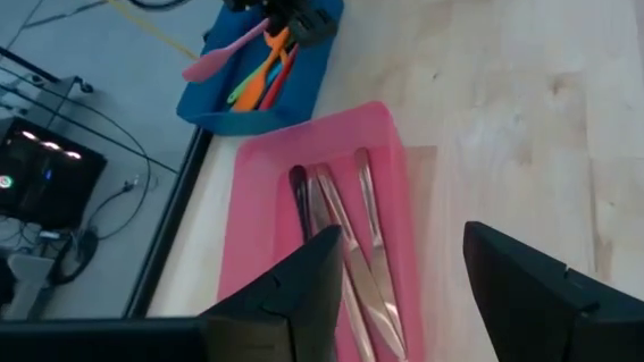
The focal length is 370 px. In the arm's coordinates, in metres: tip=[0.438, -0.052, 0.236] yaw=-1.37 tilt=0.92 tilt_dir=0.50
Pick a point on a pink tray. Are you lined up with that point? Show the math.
Pink tray: at (264, 237)
Going straight down, the gripper lands at: (482, 328)
Gap right in the picture ≈ -0.229 m
Gap up in the picture ≈ 0.105 m
Picture right, in the arm's axes = (cos(yaw), sin(yaw)) = (cos(-1.37), sin(-1.37)) = (0.199, -0.980)
Picture up, in the arm's axes = (-sin(yaw), cos(yaw)) = (0.980, 0.199)
Move = gap right × picture right + gap up × picture up = -0.229 × (0.199, -0.980) + 0.105 × (0.980, 0.199) = (0.057, 0.245) m
Target = tip + move = (0.438, -0.052) + (0.057, 0.245) = (0.495, 0.193) m
Length of the move = √(0.057² + 0.245²) = 0.252 m
Lined up (within 0.02 m)? 0.252 ≥ 0.02, so no
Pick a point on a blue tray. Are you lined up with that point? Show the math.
Blue tray: at (297, 104)
Going straight down, the gripper lands at: (482, 328)
Gap right in the picture ≈ -0.179 m
Gap up in the picture ≈ 0.257 m
Picture right, in the arm's axes = (cos(yaw), sin(yaw)) = (cos(-1.37), sin(-1.37)) = (0.199, -0.980)
Picture up, in the arm's axes = (-sin(yaw), cos(yaw)) = (0.980, 0.199)
Move = gap right × picture right + gap up × picture up = -0.179 × (0.199, -0.980) + 0.257 × (0.980, 0.199) = (0.216, 0.227) m
Target = tip + move = (0.438, -0.052) + (0.216, 0.227) = (0.654, 0.175) m
Length of the move = √(0.216² + 0.227²) = 0.313 m
Lined up (within 0.02 m)? 0.313 ≥ 0.02, so no
